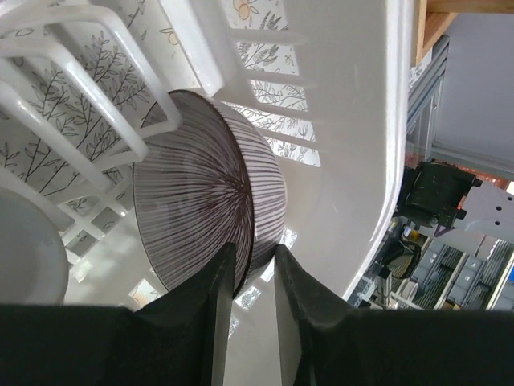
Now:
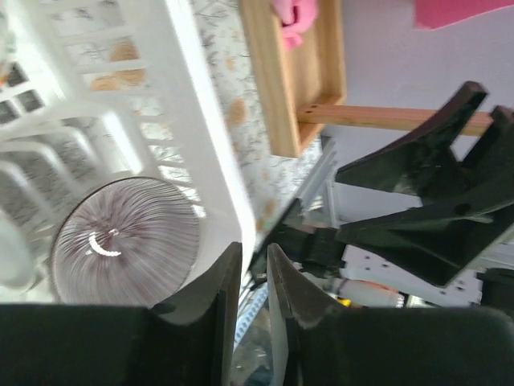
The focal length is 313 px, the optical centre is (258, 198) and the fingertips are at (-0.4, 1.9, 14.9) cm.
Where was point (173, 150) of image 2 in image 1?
[285, 50]
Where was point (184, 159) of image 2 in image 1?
[300, 69]
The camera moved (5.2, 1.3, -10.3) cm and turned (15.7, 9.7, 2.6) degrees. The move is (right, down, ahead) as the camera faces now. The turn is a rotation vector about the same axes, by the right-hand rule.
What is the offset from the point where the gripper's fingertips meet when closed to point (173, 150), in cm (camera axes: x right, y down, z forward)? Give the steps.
Match in image 1: (285, 50)
Lens distortion: small
Corrected for the turn = (285, 50) rotated by (-15.7, -9.7, -2.6) degrees = (227, 145)
Disparity in x = 227 - 173 = 54 px
Pixels from centre = 227 - 258 = -31 px
Depth = (focal length * move right - pixels from centre * move ahead) / disparity = (313 * 5.2 - (-31) * (-10.3)) / 54 = (1627.6 - 319.3) / 54 = 1308.3 / 54 = 24.2 cm
Right of the camera = (x - centre x) * depth / focal length = (173 - 258) * 24.2 / 313 = -6.6 cm
Down from the camera = (y - centre y) * depth / focal length = (150 - 198) * 24.2 / 313 = -3.7 cm
Offset = (right, down, depth) - fingertips = (-6.6, -3.7, 24.2) - (-0.4, 1.9, 14.9) = (-6.2, -5.6, 9.3) cm
Between the fingers? no
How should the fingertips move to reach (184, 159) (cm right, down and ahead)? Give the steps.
Match in image 1: (300, 69)
Lens distortion: small
Corrected for the turn = (300, 69) rotated by (-15.7, -9.7, -2.6) degrees = (242, 161)
Disparity in x = 242 - 184 = 58 px
Pixels from centre = 242 - 258 = -16 px
Depth = (focal length * move right - pixels from centre * move ahead) / disparity = (313 * 5.2 - (-16) * (-10.3)) / 58 = (1627.6 - 164.8) / 58 = 1462.8 / 58 = 25.2 cm
Right of the camera = (x - centre x) * depth / focal length = (184 - 258) * 25.2 / 313 = -6.0 cm
Down from the camera = (y - centre y) * depth / focal length = (159 - 198) * 25.2 / 313 = -3.1 cm
Offset = (right, down, depth) - fingertips = (-6.0, -3.1, 25.2) - (-0.4, 1.9, 14.9) = (-5.6, -5.0, 10.3) cm
Between the fingers? no
